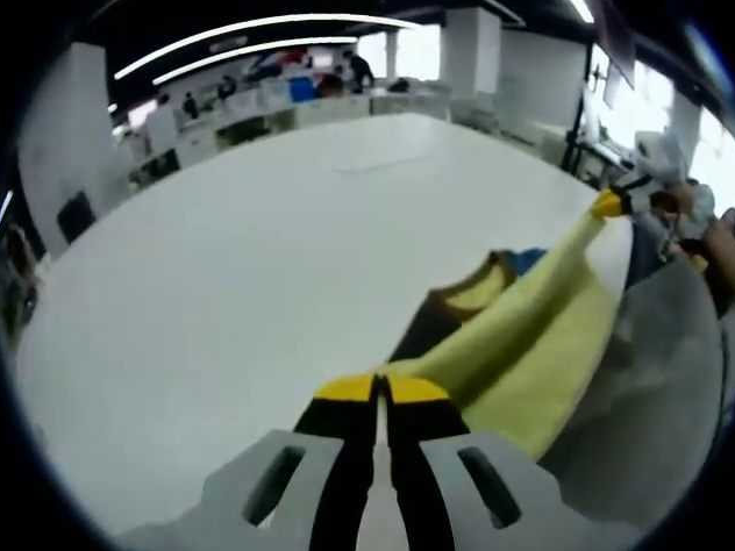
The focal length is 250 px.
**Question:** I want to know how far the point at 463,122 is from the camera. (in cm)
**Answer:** 283 centimeters

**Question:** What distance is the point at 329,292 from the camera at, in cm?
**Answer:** 28 centimeters

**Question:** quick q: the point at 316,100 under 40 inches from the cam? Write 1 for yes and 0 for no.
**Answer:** 0

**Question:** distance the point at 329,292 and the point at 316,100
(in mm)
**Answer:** 2310 millimeters

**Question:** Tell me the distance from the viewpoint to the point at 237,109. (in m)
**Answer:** 1.59 meters

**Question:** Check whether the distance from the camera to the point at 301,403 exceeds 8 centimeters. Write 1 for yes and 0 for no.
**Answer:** 1

